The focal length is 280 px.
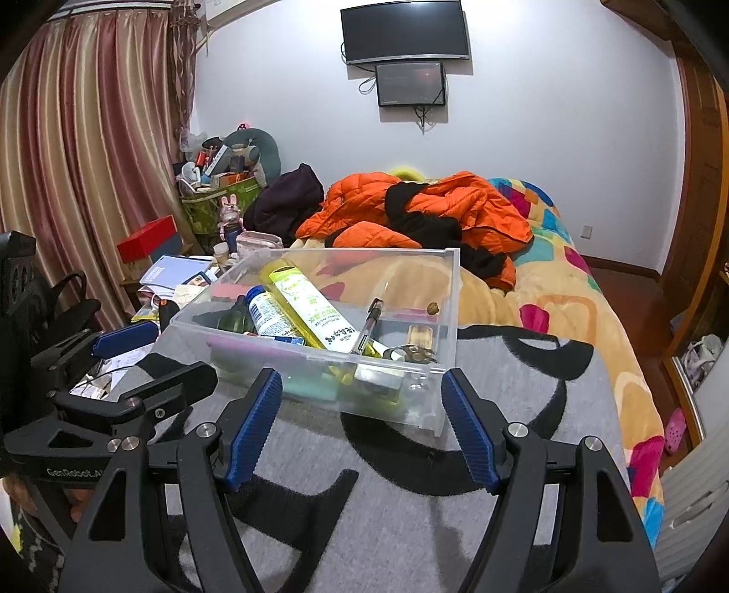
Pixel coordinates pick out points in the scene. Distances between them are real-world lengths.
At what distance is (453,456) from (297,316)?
0.603 feet

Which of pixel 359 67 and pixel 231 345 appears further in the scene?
pixel 359 67

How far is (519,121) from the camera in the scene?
1215mm

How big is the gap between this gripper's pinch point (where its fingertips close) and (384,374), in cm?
4.2

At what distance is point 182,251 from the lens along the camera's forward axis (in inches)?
43.83

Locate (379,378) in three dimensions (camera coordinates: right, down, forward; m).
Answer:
(0.013, 0.047, 0.172)

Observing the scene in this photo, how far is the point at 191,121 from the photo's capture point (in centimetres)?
164.7

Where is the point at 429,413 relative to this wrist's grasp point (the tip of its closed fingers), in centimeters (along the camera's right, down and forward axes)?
(4.7, 3.9, 5.0)

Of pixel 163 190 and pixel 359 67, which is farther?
pixel 163 190

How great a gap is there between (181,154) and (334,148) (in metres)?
1.223

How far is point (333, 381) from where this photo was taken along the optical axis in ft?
0.630

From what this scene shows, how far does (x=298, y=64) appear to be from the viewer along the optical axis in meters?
1.338

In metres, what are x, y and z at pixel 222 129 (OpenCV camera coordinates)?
(-1.078, -1.366, 1.720)

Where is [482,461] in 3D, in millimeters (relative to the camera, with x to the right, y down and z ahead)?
(36, 47, 68)

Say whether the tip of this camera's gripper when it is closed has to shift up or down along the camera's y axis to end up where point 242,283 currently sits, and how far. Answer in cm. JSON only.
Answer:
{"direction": "up", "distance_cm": 6.1}

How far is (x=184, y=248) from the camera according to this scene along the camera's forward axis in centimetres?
113.2

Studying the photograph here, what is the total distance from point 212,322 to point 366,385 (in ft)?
0.650

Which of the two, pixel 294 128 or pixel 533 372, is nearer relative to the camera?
pixel 533 372

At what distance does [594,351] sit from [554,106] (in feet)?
5.739

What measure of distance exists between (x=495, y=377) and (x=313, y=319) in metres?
0.172

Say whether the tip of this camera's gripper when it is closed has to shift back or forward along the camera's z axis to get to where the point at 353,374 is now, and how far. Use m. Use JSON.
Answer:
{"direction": "forward", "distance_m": 0.050}

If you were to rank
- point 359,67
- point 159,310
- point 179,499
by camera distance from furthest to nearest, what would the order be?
point 359,67 > point 159,310 > point 179,499

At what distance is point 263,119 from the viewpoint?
5.342 feet

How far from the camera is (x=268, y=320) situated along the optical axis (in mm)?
288

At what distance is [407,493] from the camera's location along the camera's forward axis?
158 millimetres

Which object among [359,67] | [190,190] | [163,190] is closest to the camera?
[359,67]

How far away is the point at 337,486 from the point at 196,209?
2.041 m
